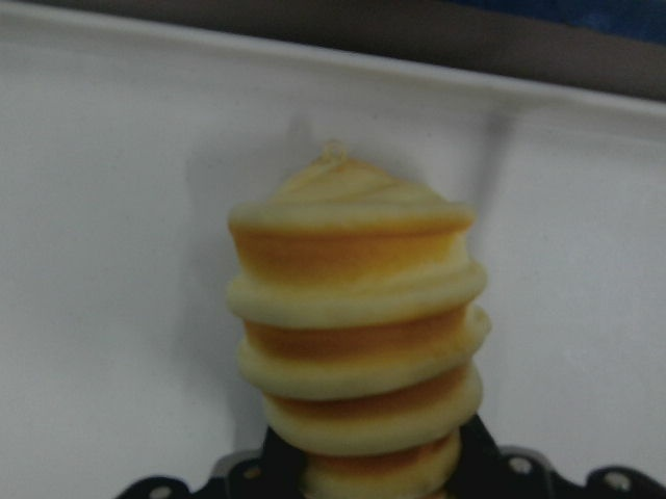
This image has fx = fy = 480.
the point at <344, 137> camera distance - 5.1 in
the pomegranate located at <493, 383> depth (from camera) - Not in the image
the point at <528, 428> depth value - 6.3 in
